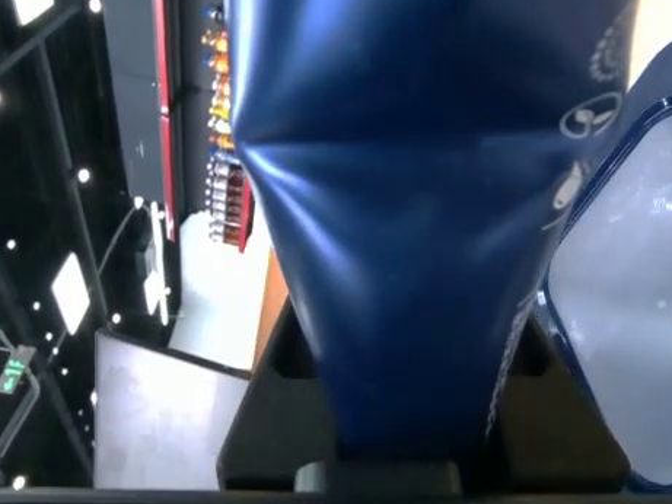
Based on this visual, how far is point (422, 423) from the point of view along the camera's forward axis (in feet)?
0.22

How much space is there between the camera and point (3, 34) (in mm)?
3125

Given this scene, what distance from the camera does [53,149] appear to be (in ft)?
12.05

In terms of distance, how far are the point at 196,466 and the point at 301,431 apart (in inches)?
29.08

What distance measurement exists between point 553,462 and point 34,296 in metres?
4.39

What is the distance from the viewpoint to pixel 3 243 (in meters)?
3.46

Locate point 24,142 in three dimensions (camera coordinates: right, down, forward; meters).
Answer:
(-2.171, -0.769, 3.443)

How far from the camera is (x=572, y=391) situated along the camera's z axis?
0.253 ft

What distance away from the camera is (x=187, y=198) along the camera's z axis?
8.162 feet

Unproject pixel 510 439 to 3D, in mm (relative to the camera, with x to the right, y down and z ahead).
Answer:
(26, 28, 70)

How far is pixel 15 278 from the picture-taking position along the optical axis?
359.9 cm

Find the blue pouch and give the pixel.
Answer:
[420, 210]

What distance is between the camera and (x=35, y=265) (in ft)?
12.27

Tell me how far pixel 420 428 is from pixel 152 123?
7.923 ft

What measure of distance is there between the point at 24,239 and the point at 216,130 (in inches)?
90.43
